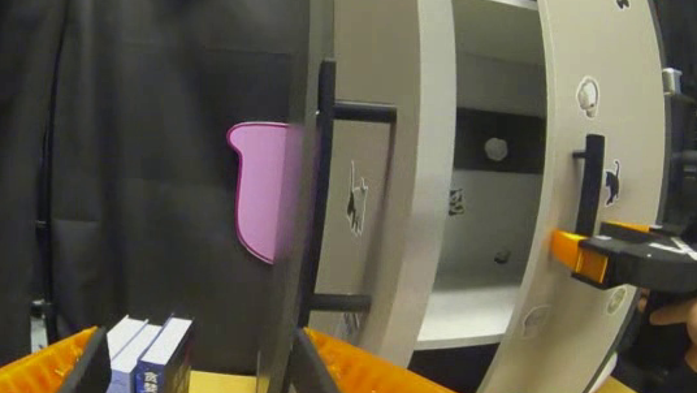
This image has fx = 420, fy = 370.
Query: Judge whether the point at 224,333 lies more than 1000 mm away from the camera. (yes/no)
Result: no
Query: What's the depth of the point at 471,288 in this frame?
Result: It's about 68.2 cm away.
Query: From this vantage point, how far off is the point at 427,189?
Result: Approximately 15.0 cm.
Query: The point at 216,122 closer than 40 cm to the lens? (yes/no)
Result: no
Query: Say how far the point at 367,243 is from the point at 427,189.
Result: Best guess: 6.4 cm.
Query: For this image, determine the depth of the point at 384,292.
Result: Depth: 16.9 cm.
